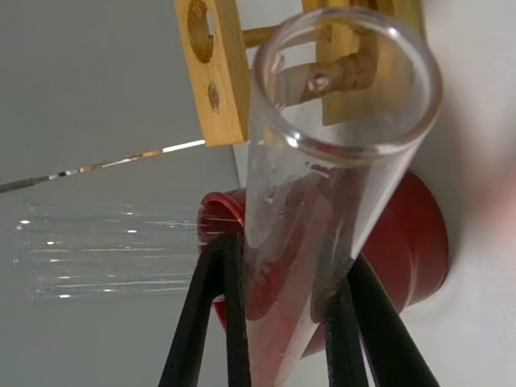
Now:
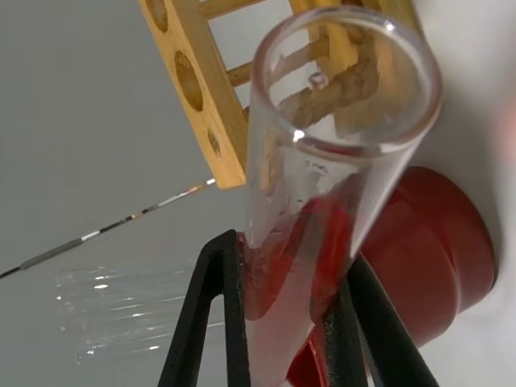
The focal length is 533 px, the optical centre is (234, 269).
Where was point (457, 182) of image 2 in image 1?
[427, 183]
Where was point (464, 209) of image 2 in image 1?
[430, 209]
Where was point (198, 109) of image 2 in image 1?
[204, 60]
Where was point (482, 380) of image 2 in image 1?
hidden
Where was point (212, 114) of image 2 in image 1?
[220, 66]
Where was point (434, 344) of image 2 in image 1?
hidden
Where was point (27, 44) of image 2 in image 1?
out of view
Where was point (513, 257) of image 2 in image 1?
[466, 260]
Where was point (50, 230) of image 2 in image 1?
[0, 164]
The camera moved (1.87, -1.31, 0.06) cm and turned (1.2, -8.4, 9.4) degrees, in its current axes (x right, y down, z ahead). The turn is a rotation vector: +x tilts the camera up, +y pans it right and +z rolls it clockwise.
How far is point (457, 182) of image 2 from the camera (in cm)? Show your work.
Match in image 1: (427, 183)
Lens distortion: small
With the camera's turn undone = (427, 183) rotated by (-1.2, 8.4, -9.4) degrees = (502, 150)
Shift in x = 502 − 457 = 45 px
Pixels from centre = 502 − 234 = 268 px
Depth = (focal length × move right − pixels from centre × move ahead) / shift = (533 × 1.87 − 268 × 0.06) / 45 = (996.71 − 16.08) / 45 = 980.63 / 45 = 21.8 cm
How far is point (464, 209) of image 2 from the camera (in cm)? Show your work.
Match in image 1: (430, 209)
Lens distortion: small
With the camera's turn undone = (430, 209) rotated by (-1.2, 8.4, -9.4) degrees = (511, 177)
Shift in x = 511 − 464 = 47 px
Pixels from centre = 511 − 234 = 277 px
Depth = (focal length × move right − pixels from centre × move ahead) / shift = (533 × 1.87 − 277 × 0.06) / 47 = (996.71 − 16.62) / 47 = 980.09 / 47 = 20.9 cm
